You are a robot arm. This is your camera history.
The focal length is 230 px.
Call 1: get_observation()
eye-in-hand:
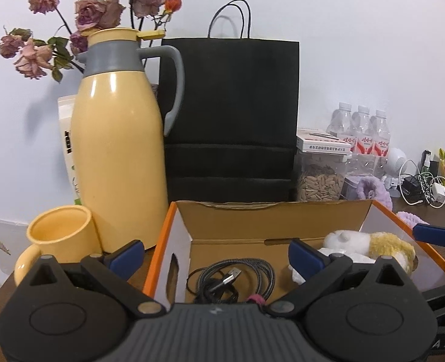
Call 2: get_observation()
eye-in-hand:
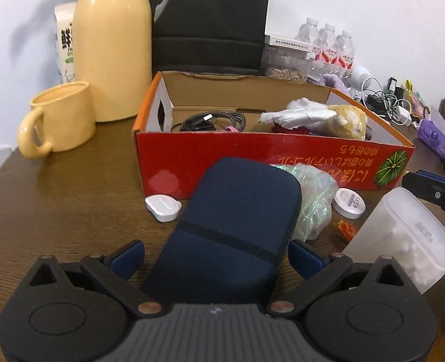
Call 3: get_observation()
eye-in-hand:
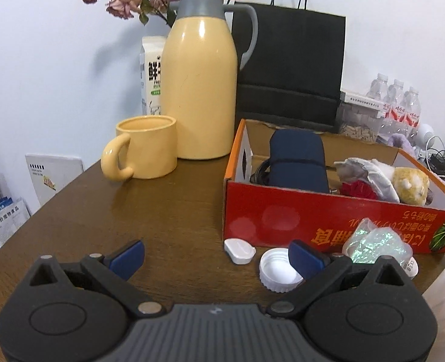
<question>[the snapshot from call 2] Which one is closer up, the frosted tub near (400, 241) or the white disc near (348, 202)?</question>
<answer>Pretty sure it's the frosted tub.</answer>
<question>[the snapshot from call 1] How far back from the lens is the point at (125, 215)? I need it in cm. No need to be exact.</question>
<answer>Approximately 28 cm.</answer>
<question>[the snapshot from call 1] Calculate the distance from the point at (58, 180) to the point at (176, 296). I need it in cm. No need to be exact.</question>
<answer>Approximately 55 cm.</answer>
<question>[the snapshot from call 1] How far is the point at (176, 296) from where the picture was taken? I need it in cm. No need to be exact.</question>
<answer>Somewhere near 21 cm.</answer>
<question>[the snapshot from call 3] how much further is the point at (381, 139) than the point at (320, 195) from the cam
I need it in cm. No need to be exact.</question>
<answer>My estimate is 29 cm.</answer>
